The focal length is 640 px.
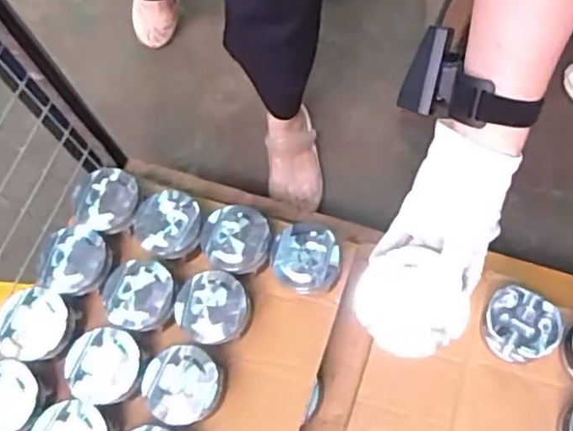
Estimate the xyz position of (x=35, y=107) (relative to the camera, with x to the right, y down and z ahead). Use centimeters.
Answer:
(-31.1, -13.7, 82.3)

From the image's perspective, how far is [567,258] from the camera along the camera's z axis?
1.064 m

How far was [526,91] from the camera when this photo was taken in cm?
43.1

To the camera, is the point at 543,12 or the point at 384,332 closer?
the point at 543,12

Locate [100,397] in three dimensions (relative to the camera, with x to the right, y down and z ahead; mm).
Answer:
(-205, 201, 753)

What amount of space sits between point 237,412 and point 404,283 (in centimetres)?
34.5

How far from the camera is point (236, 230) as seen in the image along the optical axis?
804mm

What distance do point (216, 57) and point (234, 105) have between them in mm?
108

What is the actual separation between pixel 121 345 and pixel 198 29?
71.3cm

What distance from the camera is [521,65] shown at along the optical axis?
419mm

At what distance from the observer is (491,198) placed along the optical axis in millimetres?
493

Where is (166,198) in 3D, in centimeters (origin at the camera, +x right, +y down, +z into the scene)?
(-15.2, -2.4, 84.8)

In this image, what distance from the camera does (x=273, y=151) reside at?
3.643 feet

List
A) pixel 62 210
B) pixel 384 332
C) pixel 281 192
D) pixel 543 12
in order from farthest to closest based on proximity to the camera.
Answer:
pixel 281 192
pixel 62 210
pixel 384 332
pixel 543 12

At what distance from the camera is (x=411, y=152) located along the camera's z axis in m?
1.104

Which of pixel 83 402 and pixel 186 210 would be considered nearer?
pixel 83 402

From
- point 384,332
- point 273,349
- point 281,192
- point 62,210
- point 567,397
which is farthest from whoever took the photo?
point 281,192

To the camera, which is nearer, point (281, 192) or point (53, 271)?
point (53, 271)

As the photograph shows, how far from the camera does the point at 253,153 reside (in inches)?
47.72

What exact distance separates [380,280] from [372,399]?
28.3 cm

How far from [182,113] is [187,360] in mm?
607

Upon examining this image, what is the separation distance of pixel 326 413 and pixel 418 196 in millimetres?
393

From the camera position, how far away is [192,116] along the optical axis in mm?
1234
